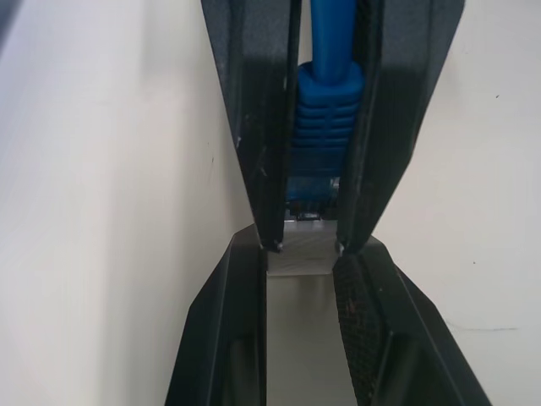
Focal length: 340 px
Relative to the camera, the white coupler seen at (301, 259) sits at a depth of 0.08 m.
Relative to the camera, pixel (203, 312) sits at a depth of 0.06 m.
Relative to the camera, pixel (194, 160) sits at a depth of 0.11 m.
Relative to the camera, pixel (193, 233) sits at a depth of 0.10 m.
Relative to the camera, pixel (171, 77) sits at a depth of 0.12 m.
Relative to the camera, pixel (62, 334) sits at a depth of 0.10 m.
